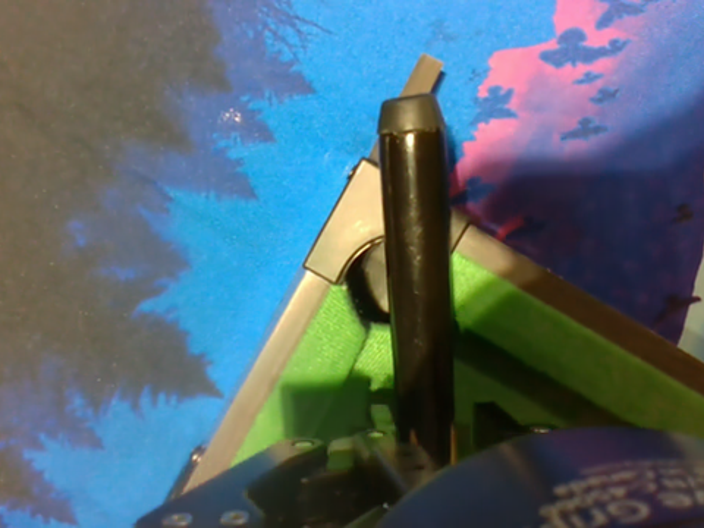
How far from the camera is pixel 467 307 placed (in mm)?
207

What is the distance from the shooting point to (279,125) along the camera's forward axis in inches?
10.59

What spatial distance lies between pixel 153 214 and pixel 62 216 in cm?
3.8

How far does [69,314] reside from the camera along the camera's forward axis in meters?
0.28

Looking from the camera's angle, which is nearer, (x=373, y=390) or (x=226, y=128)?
(x=373, y=390)

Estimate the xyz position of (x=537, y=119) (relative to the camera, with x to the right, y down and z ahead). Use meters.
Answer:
(0.074, -0.058, 0.271)

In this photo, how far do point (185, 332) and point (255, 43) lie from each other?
0.405ft

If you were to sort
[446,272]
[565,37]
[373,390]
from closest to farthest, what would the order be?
[446,272] → [373,390] → [565,37]

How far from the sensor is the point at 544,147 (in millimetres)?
273

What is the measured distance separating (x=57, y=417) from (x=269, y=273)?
0.11 meters

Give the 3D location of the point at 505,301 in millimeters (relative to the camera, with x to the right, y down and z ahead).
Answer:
(47, 12, 206)

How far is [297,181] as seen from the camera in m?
0.27

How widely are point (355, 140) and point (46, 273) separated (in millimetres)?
142

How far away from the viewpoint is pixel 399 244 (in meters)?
0.18

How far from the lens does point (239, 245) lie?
0.909ft

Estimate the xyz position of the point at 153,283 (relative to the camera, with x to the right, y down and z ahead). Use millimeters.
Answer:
(-85, 8, 279)

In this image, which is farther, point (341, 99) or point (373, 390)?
point (341, 99)

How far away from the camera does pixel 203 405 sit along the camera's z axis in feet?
0.95

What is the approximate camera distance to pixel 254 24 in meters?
0.26

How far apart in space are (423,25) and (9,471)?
0.26 metres

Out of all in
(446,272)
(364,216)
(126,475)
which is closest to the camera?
(446,272)

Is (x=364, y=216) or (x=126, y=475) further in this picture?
(x=126, y=475)

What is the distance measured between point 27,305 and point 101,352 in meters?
0.04
